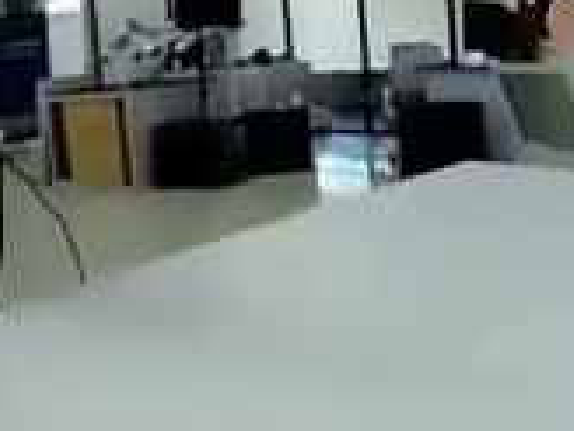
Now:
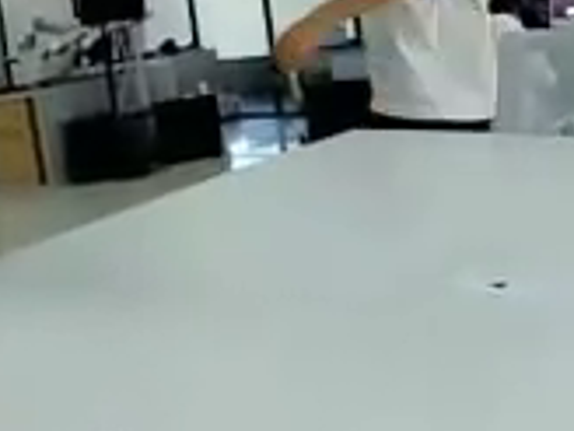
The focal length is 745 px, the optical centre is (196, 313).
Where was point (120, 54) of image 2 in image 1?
[213, 60]
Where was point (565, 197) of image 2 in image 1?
out of view
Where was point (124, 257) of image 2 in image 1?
[226, 287]
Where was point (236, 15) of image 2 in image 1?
[331, 27]
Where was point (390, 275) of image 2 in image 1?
[518, 334]
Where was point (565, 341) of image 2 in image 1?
out of view
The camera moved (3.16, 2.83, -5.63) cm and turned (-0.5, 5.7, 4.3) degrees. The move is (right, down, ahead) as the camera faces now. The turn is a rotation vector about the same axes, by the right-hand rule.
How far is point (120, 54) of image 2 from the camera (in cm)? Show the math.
Same point in image 1: (213, 60)
Lens distortion: too large to triangulate
Depth by eye ≈ 525.4 cm
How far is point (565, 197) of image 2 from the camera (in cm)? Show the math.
Same point in image 1: out of view, so can't triangulate
Depth by eye ≈ 84.7 cm
